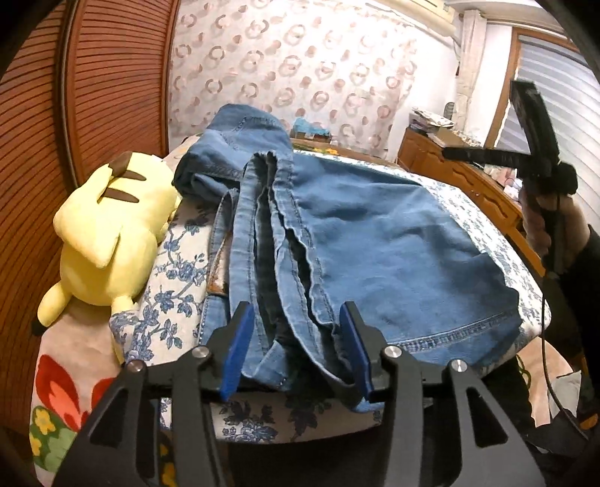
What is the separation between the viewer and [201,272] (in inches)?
7.57

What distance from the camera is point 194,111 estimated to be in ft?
5.37

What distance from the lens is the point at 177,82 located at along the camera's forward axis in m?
1.40

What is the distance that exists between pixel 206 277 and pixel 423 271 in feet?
0.65

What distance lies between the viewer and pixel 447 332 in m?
0.14

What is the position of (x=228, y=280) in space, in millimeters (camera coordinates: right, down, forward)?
(-50, 22, 156)

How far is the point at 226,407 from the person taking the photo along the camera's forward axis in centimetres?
11.5

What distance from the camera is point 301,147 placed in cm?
128.3

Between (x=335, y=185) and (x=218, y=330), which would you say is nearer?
(x=218, y=330)

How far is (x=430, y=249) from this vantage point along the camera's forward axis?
8.52 inches

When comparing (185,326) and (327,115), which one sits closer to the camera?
(185,326)

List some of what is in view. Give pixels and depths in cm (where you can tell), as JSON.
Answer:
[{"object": "slatted wooden wardrobe", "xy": [93, 93]}, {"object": "yellow plush toy", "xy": [101, 232], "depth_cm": 28.2}, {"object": "wooden dresser", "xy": [468, 176], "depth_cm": 127.5}]

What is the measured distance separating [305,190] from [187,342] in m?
0.16

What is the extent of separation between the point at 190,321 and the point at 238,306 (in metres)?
0.07

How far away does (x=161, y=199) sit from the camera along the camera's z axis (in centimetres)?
46.4

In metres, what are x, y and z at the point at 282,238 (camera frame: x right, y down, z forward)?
(-0.011, -0.007, 0.157)

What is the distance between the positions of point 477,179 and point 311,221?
1667 millimetres

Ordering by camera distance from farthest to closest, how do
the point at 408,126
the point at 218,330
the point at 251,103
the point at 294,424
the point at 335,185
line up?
the point at 408,126 → the point at 251,103 → the point at 335,185 → the point at 294,424 → the point at 218,330
